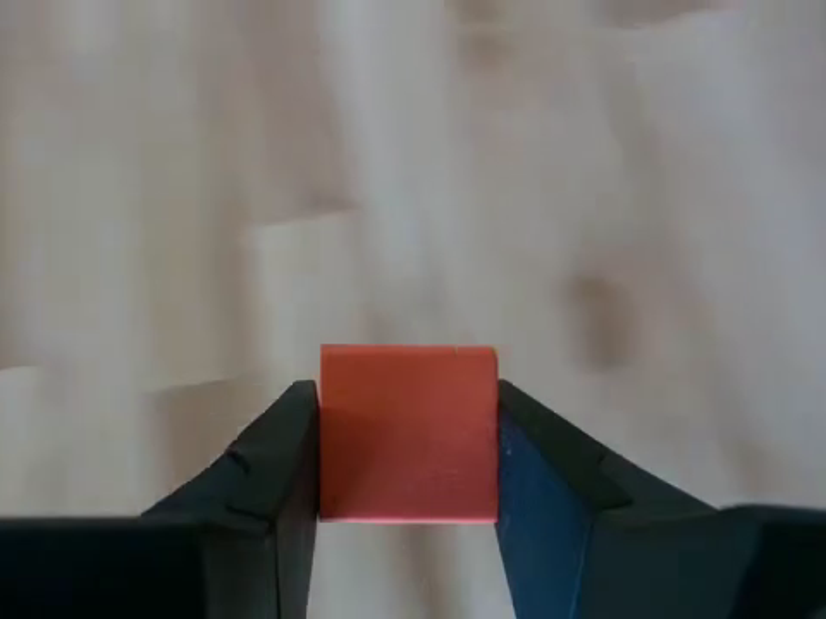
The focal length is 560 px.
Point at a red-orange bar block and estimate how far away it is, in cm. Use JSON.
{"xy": [406, 394], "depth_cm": 9.2}
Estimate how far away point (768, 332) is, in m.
0.170
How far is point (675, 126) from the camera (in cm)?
18.4
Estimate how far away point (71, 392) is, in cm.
19.0
